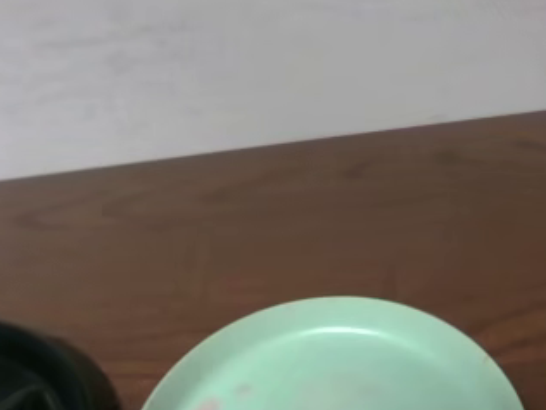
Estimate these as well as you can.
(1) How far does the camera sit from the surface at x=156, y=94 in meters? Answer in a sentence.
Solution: The picture puts the surface at x=156, y=94 at a depth of 0.608 m.
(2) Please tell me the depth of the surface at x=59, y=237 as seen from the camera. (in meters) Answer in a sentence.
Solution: Measured from the camera, the surface at x=59, y=237 is 0.531 m away.
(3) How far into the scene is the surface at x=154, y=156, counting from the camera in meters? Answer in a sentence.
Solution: Seen from the camera, the surface at x=154, y=156 lies at a depth of 0.645 m.
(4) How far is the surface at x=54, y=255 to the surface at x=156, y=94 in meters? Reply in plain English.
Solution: Straight-line distance, the surface at x=54, y=255 to the surface at x=156, y=94: 0.203 m.
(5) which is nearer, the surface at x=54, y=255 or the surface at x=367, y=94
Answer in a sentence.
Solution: Checking the surface at x=54, y=255 against the surface at x=367, y=94, the one with less depth is the surface at x=54, y=255.
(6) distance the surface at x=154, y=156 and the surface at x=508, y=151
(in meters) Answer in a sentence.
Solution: As the crow flies, the surface at x=154, y=156 to the surface at x=508, y=151 is 0.378 m.
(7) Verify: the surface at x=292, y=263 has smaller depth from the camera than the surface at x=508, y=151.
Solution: Yes.
